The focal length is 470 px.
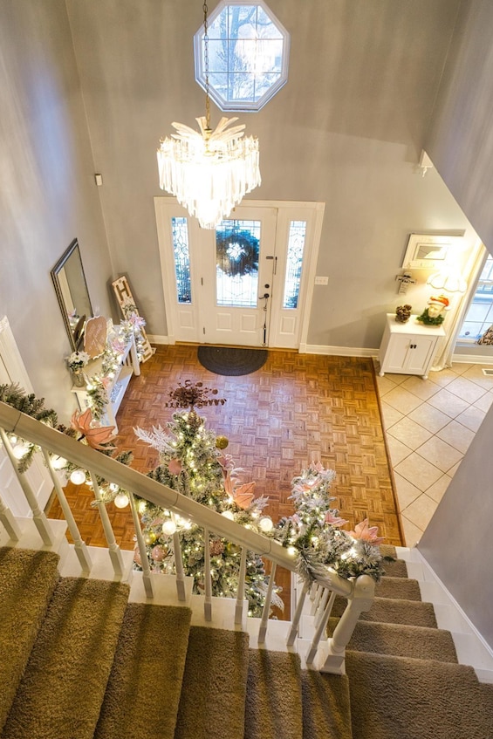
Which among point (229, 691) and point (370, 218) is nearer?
point (229, 691)

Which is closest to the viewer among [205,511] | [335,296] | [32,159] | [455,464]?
[205,511]

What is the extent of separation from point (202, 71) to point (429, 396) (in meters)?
4.51

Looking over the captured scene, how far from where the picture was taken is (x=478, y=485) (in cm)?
306

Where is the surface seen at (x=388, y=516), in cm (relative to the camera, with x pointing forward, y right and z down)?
(458, 140, 145)

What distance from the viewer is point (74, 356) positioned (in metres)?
4.74

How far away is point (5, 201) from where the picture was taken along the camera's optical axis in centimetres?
356

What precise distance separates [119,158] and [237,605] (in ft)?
16.2

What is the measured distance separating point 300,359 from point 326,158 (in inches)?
102

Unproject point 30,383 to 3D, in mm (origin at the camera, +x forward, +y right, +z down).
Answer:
(3960, -1835, 121)

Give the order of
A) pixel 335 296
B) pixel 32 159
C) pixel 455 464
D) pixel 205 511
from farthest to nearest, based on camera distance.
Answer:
1. pixel 335 296
2. pixel 455 464
3. pixel 32 159
4. pixel 205 511

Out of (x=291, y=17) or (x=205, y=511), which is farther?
(x=291, y=17)

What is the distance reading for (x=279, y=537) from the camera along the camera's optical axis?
2.58m

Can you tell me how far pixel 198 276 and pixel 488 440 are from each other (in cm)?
422

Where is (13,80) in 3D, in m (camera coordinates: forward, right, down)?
(3.60, -1.76, -2.18)

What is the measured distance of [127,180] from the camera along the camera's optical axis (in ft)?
18.0

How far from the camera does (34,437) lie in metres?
1.57

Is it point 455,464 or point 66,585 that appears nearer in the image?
point 66,585

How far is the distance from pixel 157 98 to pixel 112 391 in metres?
3.19

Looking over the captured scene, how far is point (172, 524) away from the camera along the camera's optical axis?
6.46 ft

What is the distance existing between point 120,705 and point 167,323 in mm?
5273

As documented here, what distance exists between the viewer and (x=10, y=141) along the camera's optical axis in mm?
3600

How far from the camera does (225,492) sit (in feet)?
9.66
